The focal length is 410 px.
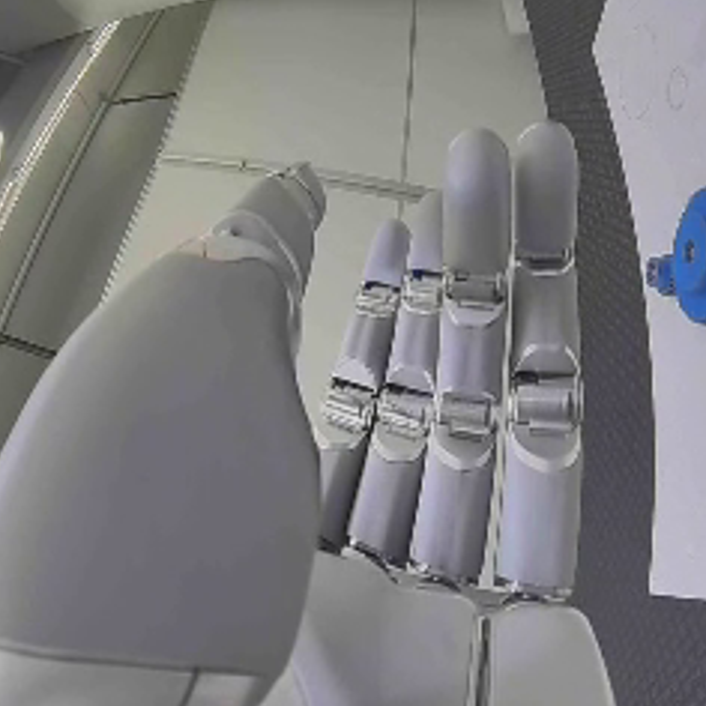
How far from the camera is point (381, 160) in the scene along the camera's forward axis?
1.196 metres

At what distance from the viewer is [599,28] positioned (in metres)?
0.328

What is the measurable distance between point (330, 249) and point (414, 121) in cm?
45.2

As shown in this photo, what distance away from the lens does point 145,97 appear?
176.6 cm

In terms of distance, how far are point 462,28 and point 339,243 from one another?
2.773ft

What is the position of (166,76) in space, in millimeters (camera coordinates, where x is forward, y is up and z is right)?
(1788, 1185, -952)

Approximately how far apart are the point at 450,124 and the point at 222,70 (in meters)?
0.850

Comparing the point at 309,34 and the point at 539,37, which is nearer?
the point at 539,37

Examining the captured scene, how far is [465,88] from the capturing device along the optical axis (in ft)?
4.058

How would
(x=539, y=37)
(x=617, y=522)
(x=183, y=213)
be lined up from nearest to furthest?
(x=617, y=522) → (x=539, y=37) → (x=183, y=213)

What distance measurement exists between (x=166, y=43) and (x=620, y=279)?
95.05 inches

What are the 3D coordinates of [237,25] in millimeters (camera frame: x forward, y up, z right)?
(1372, 1058, -423)

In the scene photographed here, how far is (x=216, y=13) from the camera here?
139.6 centimetres

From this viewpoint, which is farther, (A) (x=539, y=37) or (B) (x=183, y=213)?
(B) (x=183, y=213)

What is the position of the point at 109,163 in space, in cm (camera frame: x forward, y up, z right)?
(164.8, 74.9, -117.1)

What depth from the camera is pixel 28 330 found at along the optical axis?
142.2 centimetres

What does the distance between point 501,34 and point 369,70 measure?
520mm

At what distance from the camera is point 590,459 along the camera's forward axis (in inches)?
14.34

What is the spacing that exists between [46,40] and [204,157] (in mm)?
1078

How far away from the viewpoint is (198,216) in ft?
3.910

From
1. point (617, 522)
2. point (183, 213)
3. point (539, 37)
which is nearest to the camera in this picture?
point (617, 522)

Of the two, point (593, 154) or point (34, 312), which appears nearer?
point (593, 154)

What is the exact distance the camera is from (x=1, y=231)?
1.254 m
